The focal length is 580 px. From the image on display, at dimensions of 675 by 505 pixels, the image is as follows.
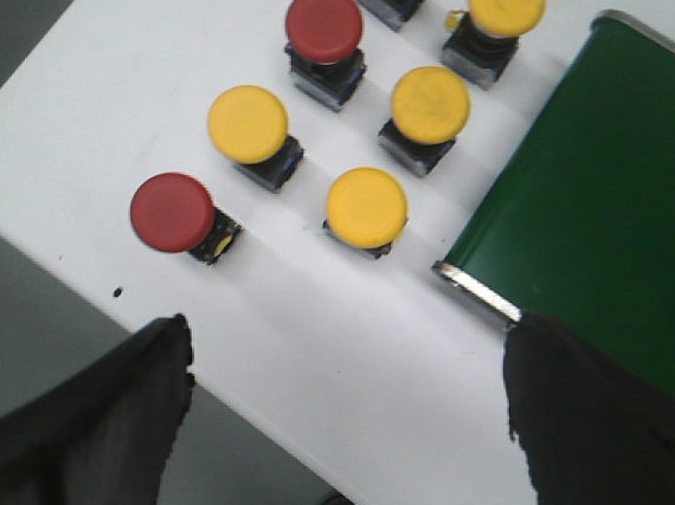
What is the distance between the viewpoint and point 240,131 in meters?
0.271

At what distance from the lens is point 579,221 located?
0.270 meters

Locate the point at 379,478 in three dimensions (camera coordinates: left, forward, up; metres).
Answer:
(-0.023, 0.328, -0.124)

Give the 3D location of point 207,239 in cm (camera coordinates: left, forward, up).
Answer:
(6.7, 30.3, 0.7)

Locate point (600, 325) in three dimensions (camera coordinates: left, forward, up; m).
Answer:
(-0.120, 0.265, -0.033)

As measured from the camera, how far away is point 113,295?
13.41 inches

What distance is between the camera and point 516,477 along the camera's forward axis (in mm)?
328

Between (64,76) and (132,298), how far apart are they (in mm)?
142

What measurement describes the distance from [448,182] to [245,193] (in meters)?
0.121

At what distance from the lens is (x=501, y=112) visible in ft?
1.131

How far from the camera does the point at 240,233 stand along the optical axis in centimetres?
34.3

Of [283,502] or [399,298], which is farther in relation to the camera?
[283,502]

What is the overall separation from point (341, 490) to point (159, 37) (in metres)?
0.287

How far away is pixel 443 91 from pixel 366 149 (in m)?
0.083

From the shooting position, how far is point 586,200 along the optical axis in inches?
10.65

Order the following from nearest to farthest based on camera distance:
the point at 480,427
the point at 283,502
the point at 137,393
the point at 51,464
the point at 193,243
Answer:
the point at 51,464 < the point at 137,393 < the point at 193,243 < the point at 480,427 < the point at 283,502

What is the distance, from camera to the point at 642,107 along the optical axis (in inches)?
10.80

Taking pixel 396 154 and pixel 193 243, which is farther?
pixel 396 154

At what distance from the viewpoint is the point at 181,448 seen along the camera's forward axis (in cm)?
112.4

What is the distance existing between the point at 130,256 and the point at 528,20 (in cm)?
25.0

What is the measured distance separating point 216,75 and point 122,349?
0.933 feet

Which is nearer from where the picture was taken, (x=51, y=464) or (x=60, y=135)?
(x=51, y=464)

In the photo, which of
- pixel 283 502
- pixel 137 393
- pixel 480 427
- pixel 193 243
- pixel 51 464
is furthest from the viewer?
pixel 283 502
